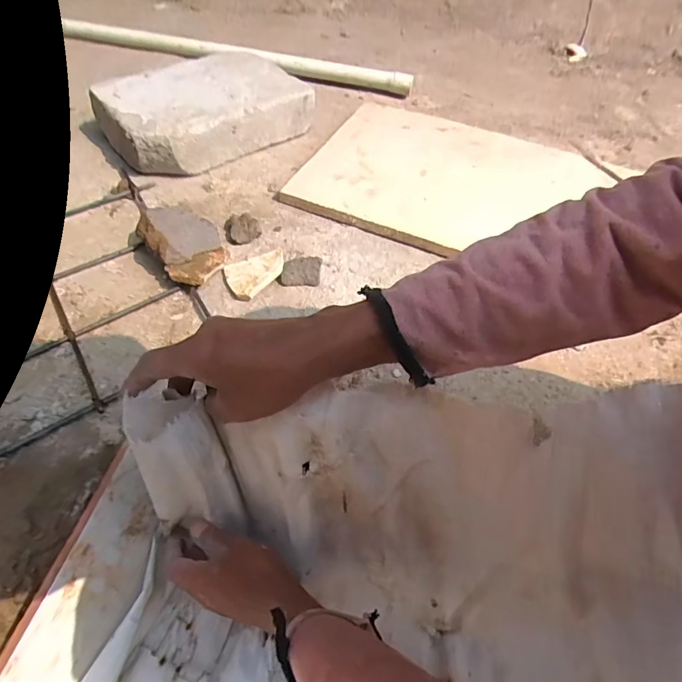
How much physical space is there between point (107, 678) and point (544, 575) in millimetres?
366

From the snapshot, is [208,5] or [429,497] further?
[208,5]

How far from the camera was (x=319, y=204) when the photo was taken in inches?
25.72

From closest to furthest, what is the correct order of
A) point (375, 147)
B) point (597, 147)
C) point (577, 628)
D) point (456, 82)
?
point (577, 628) < point (375, 147) < point (597, 147) < point (456, 82)

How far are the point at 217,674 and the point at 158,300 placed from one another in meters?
0.39

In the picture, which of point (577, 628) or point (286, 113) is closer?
point (577, 628)

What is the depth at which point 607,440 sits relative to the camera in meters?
0.31

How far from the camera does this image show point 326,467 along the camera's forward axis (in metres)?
0.33

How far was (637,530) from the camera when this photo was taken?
32.5 centimetres

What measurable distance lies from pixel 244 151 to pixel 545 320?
0.63 metres

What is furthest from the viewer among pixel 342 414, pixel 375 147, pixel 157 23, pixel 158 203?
pixel 157 23

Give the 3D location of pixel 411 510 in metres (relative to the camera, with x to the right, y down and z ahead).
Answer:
(0.054, 0.131, 0.347)

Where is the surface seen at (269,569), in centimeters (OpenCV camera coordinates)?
(-6.1, 19.2, 37.9)

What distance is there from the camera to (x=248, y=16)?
1.15 metres

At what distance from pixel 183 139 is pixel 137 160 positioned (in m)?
0.08

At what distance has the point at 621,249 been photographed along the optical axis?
24.6 centimetres

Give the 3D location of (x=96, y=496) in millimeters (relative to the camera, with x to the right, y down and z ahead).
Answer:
(-211, 134, 389)

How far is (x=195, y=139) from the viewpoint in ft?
2.15

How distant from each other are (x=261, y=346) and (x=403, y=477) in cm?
14.6

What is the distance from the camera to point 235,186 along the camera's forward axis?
0.70 m

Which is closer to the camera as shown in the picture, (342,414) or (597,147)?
(342,414)

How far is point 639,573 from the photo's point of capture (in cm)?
34.5

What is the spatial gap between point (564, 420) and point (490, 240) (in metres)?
0.14
